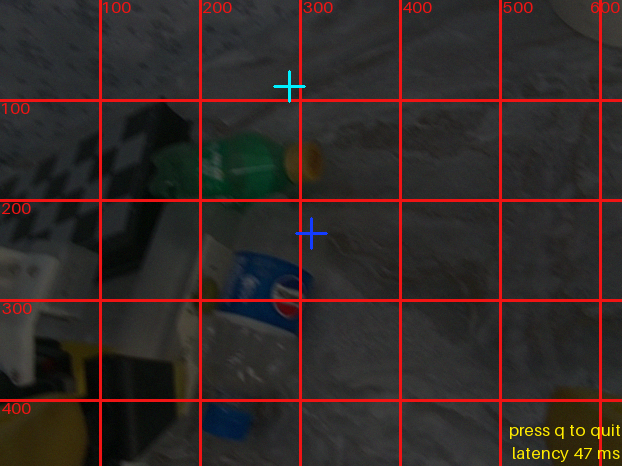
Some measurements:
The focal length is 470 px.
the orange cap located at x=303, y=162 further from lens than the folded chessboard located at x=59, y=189 No
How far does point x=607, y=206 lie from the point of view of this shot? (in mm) 260 mm
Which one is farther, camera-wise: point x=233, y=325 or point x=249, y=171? Point x=249, y=171
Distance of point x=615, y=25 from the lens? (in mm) 286 mm
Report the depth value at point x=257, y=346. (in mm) 285 mm
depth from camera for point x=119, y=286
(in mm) 454 mm
